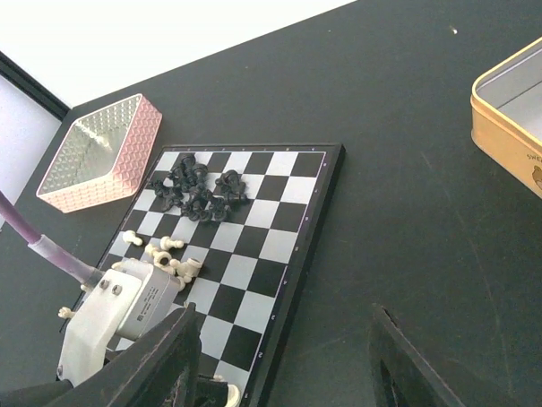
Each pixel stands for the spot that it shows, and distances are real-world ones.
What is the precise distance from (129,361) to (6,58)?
0.943 m

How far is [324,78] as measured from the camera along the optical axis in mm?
455

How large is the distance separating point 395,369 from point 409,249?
0.771 feet

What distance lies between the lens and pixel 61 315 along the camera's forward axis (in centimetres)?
38.1

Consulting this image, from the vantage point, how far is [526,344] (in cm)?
22.5

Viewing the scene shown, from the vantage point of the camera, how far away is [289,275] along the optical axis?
1.025 ft

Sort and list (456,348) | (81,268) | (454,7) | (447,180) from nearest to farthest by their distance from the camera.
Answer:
(81,268), (456,348), (447,180), (454,7)

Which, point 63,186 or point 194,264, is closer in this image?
point 194,264

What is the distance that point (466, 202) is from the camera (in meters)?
0.291

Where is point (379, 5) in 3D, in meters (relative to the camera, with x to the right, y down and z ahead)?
(0.153, -0.278, 0.488)

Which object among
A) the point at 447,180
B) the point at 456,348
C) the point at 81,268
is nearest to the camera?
the point at 81,268

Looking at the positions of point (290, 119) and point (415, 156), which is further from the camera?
point (290, 119)

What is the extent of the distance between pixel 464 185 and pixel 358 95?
0.171 metres

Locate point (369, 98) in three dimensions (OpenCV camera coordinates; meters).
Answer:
(0.113, -0.121, 0.401)

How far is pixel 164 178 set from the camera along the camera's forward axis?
0.472 m

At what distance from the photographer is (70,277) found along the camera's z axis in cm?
48.1

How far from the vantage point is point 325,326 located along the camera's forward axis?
290 millimetres

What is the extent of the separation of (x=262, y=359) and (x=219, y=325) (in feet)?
0.179

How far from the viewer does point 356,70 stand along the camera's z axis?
437mm

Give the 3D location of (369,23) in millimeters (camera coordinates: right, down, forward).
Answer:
(135, -246, 476)

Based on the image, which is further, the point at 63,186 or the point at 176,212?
the point at 63,186

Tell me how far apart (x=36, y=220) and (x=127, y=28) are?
39.1 cm

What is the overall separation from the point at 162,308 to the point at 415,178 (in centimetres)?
24.5
